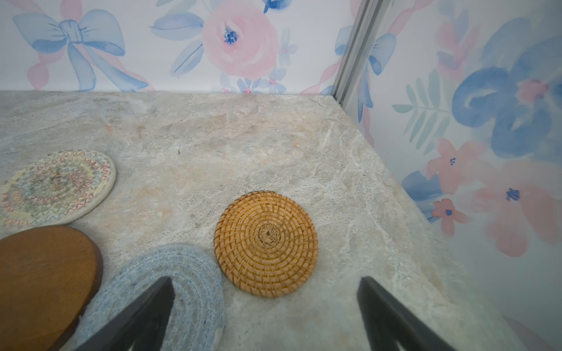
Find the left/right offset of the tan rattan coaster at (x=266, y=240) relative to the tips of the gripper. Use m.
Answer:
Right: 0.002 m.
How far must the jaws travel forward to reach the level of the tan rattan coaster at (x=266, y=240)? Use m.
Answer:
Roughly 0.091 m.
